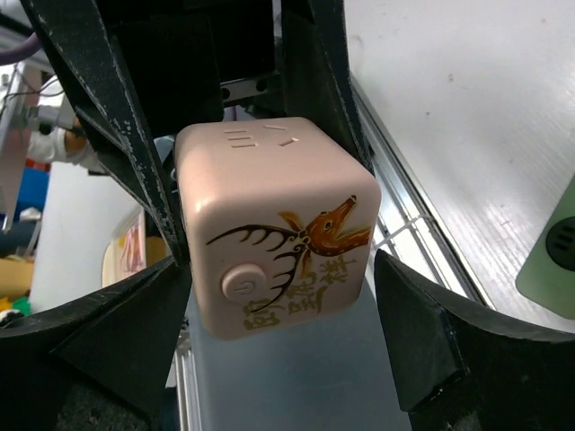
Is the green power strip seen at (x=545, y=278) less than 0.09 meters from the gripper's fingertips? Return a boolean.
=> false
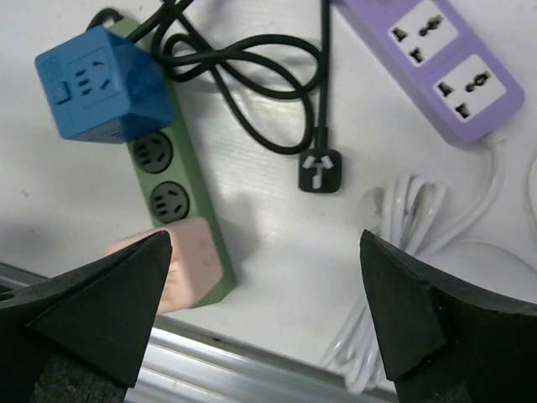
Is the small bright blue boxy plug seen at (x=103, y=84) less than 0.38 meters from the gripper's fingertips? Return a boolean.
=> true
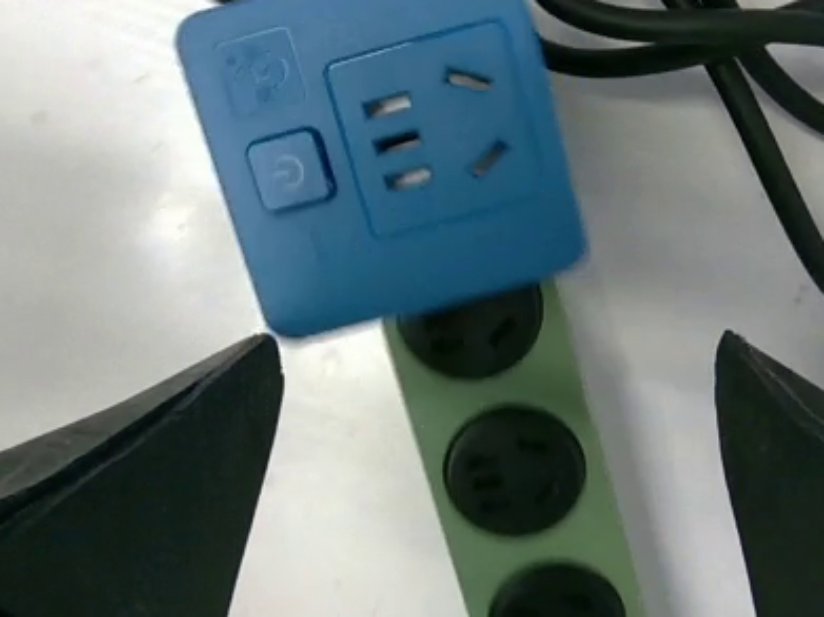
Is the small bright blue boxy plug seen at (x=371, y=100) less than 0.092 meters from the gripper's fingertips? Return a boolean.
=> true
